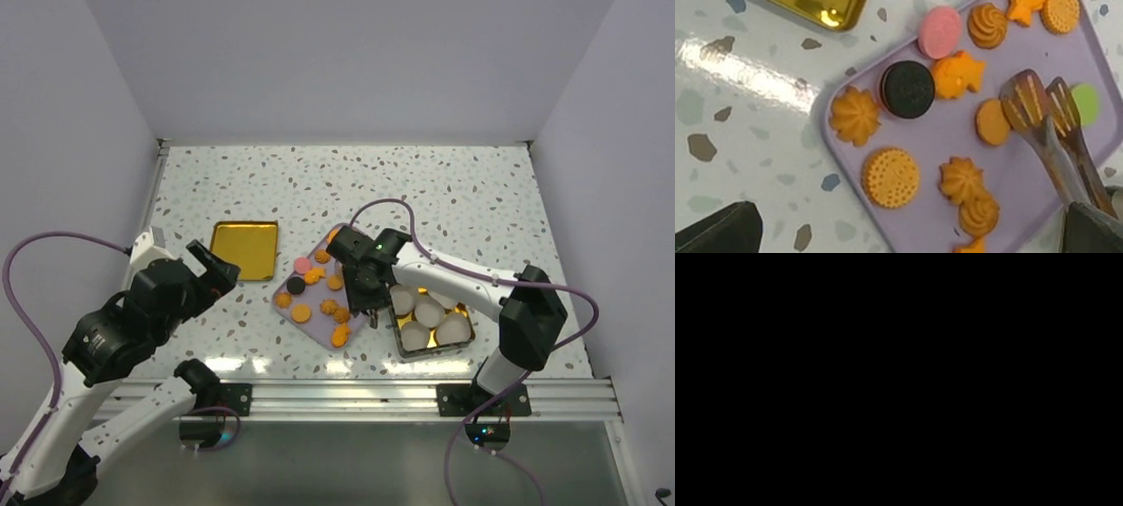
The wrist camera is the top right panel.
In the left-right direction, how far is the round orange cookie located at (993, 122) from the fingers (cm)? Right by 5.8 cm
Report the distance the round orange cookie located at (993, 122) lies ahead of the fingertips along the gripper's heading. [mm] About 242 mm
